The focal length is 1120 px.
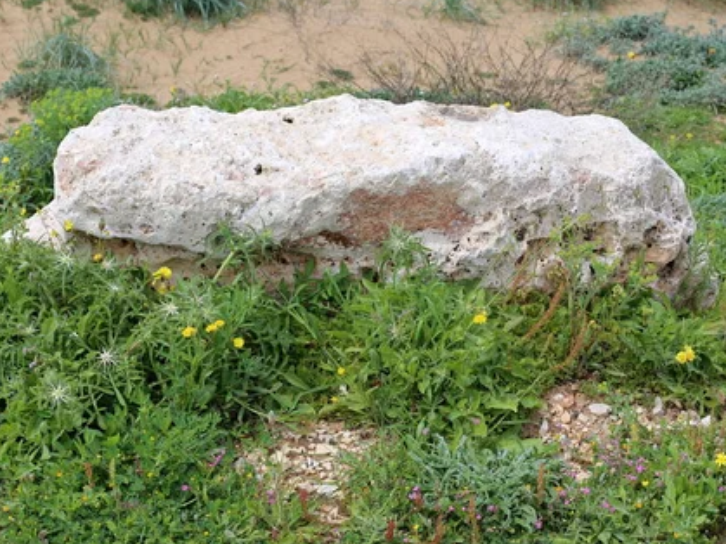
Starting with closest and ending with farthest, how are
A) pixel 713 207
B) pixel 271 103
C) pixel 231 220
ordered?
pixel 231 220, pixel 713 207, pixel 271 103

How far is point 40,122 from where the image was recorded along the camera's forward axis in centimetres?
715

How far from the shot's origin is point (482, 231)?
185 inches

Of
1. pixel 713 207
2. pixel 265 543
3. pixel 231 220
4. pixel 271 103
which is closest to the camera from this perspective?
pixel 265 543

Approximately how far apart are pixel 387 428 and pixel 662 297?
1353 millimetres

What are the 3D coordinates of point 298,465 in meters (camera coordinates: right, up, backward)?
(-0.24, -0.73, -4.29)

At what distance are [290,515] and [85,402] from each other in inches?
35.6

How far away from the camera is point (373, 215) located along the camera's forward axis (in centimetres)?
466

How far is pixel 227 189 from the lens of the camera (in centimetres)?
456

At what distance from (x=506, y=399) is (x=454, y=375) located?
22 centimetres

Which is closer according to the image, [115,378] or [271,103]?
[115,378]

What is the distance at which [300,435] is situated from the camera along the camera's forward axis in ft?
14.5

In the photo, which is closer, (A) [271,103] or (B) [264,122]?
(B) [264,122]

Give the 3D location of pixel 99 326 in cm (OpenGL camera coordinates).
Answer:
(-103, -21, -443)

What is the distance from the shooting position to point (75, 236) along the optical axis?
4.74 metres

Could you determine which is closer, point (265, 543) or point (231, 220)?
point (265, 543)

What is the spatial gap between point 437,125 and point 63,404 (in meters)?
2.01

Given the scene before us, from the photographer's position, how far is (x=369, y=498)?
4.01m

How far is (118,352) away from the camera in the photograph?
4.33 metres

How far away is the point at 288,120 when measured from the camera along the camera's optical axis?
510cm

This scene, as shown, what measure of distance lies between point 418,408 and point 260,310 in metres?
0.78

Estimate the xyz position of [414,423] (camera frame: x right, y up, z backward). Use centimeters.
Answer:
(20, -57, -422)

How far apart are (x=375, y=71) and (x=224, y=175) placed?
15.9 ft
